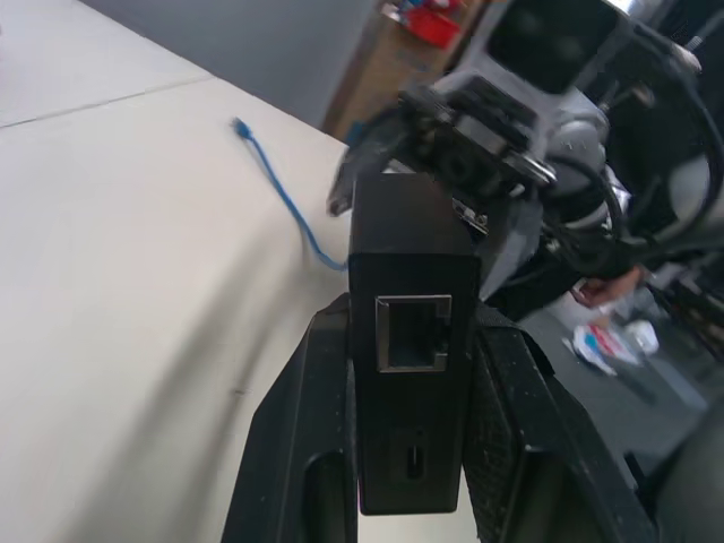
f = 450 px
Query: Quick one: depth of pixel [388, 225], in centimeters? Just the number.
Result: 8.1
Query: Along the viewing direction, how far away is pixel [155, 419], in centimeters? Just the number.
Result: 20.1
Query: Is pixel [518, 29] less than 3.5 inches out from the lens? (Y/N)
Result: N
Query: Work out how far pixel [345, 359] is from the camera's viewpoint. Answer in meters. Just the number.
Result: 0.074
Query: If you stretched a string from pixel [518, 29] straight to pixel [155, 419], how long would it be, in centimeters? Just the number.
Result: 21.6
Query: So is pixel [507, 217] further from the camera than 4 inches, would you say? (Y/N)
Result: Y
